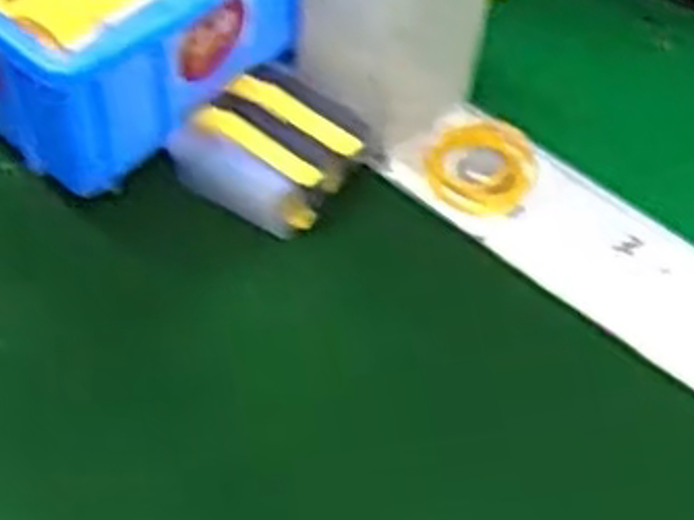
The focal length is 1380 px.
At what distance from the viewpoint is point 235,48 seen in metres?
0.416

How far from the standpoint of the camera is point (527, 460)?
35.8 cm

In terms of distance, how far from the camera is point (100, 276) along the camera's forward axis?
0.389 meters

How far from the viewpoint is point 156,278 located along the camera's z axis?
0.392 m

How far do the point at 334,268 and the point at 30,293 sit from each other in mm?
87

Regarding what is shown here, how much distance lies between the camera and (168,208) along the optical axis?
409mm

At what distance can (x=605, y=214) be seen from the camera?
417 millimetres

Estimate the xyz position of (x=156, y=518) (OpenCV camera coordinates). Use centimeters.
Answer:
(-4.7, 6.4, 34.4)

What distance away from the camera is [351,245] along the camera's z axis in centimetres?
40.5

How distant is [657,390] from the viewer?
1.239 ft

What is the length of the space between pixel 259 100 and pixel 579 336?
117mm

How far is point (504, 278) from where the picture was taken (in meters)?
0.398

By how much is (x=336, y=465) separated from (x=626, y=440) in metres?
0.075

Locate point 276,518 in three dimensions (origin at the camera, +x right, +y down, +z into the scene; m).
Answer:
(-0.018, 0.065, 0.348)

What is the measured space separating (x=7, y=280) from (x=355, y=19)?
123 millimetres

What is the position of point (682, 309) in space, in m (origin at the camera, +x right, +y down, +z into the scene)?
(0.097, 0.014, 0.404)
